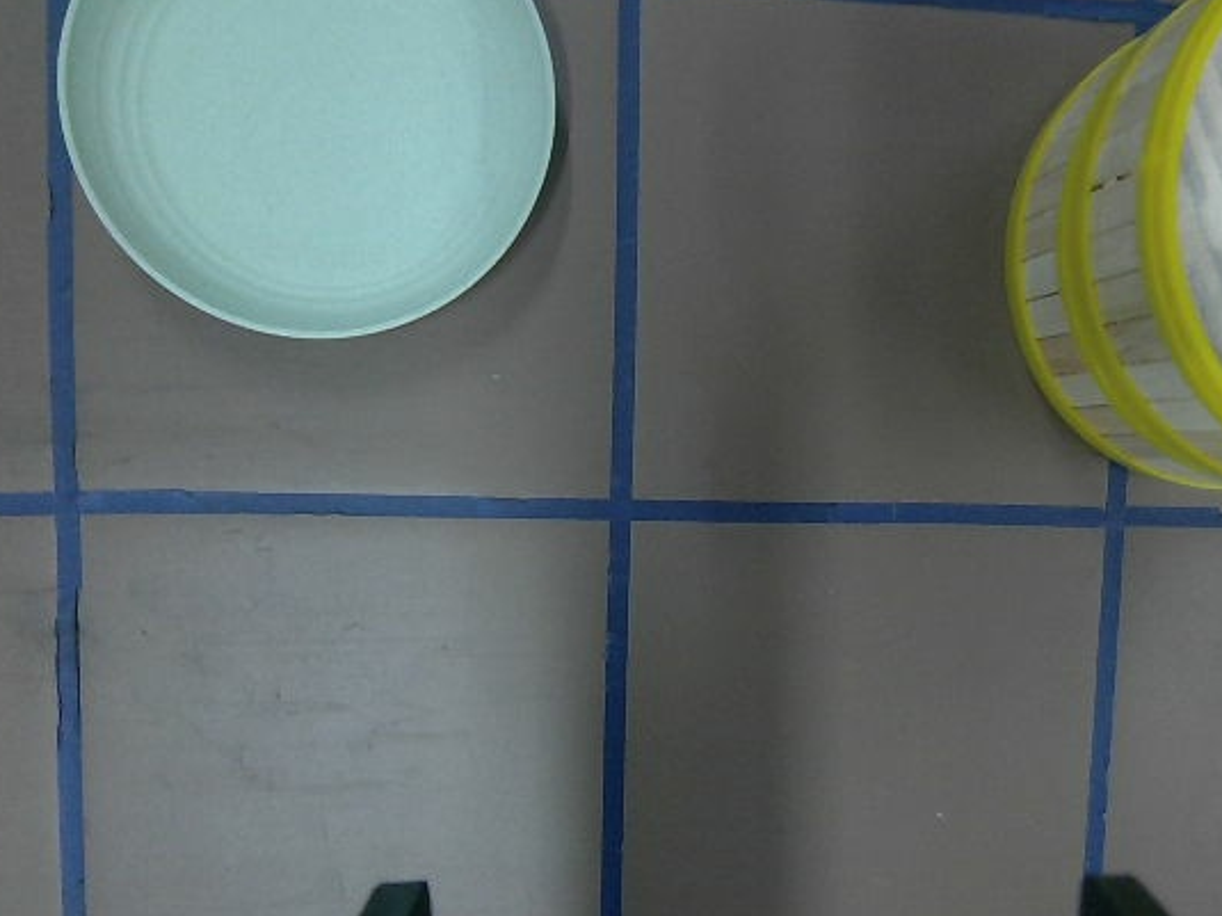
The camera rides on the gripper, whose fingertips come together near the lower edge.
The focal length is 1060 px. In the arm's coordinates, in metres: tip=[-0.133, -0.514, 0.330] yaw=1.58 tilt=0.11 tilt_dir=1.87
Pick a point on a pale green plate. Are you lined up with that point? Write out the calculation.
Pale green plate: at (311, 149)
Spot straight below the gripper: (621, 595)
Gap right in the picture ≈ -0.132 m
Gap up in the picture ≈ 0.199 m
Picture right, in the arm's axes = (cos(yaw), sin(yaw)) = (cos(1.58), sin(1.58)) = (-0.009, 1.000)
Picture up, in the arm's axes = (-sin(yaw), cos(yaw)) = (-1.000, -0.009)
Move = gap right × picture right + gap up × picture up = -0.132 × (-0.009, 1.000) + 0.199 × (-1.000, -0.009) = (-0.198, -0.134) m
Target = tip + move = (-0.133, -0.514) + (-0.198, -0.134) = (-0.331, -0.648) m
Distance to move = √((-0.198)² + (-0.134)²) = 0.239 m
Lined up (within 0.02 m)? 0.239 ≥ 0.02, so no
